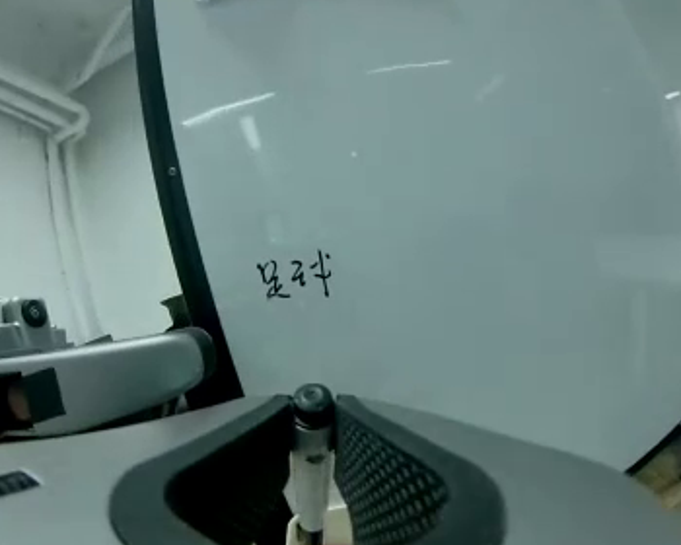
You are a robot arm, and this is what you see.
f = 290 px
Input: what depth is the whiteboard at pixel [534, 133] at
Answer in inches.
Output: 7.7 in
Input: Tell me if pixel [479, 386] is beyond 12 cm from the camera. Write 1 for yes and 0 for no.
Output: 1
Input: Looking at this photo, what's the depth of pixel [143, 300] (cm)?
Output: 202.3 cm
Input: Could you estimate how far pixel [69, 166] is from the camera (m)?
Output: 1.863 m
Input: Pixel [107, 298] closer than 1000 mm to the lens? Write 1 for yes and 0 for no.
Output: 0
